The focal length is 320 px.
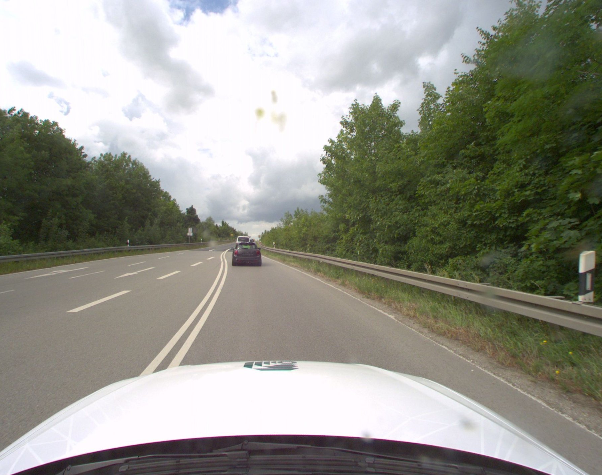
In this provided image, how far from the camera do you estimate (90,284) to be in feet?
35.7

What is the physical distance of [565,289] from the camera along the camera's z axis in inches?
238

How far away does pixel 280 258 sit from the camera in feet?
79.0

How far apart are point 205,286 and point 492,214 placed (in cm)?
833

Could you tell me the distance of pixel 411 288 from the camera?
27.6ft

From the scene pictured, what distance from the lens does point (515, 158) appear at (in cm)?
810

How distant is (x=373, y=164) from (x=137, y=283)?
34.4ft

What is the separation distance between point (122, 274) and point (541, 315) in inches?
576

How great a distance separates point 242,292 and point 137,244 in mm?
26897

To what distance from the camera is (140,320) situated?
5.95m

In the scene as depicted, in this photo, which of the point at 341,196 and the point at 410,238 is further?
the point at 341,196

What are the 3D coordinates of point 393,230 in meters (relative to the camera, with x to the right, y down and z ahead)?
(3.12, -0.24, 11.66)

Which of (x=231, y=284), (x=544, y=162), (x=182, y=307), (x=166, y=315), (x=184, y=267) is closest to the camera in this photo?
(x=166, y=315)

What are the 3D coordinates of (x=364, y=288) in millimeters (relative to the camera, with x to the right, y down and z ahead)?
(1681, 1398, 9160)

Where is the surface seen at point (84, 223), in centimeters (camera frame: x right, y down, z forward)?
(-2088, -137, 2892)

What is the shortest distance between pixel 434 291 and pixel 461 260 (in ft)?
6.02

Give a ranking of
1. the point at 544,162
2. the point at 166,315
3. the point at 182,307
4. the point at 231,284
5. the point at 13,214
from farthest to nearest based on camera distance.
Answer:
1. the point at 13,214
2. the point at 231,284
3. the point at 544,162
4. the point at 182,307
5. the point at 166,315

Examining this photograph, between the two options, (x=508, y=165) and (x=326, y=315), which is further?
(x=508, y=165)

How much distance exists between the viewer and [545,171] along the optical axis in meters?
7.67

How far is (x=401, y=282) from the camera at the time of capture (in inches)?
360

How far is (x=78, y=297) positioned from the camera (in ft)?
27.3

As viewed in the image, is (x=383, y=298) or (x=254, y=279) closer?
(x=383, y=298)

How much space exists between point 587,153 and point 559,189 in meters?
0.58
